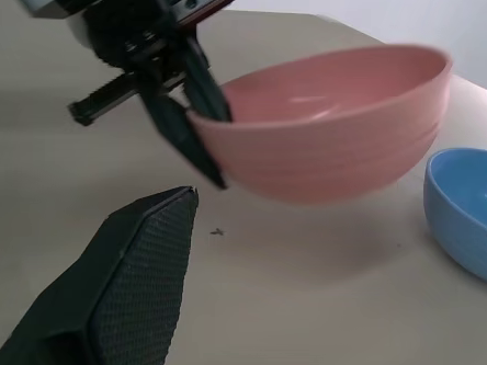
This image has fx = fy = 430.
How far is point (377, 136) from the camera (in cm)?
17.5
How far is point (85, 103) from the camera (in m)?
0.241
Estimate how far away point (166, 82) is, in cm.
23.5
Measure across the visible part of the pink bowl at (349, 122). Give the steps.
Physical size ~ 11.5 cm
Opposite edges: (212, 154), (446, 101)
Size in pixels = sqrt((446 - 212)**2 + (154 - 101)**2) = 240 px
